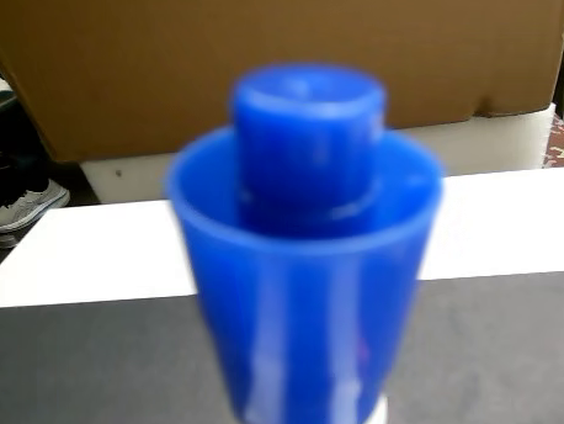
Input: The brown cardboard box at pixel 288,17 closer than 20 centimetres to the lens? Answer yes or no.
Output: No.
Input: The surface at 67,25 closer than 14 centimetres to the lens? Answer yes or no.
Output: No.
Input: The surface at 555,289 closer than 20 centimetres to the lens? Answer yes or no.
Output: Yes.
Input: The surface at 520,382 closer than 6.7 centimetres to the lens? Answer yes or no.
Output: No.
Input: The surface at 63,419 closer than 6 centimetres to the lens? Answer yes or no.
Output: No.
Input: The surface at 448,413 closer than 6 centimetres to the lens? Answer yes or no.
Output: No.
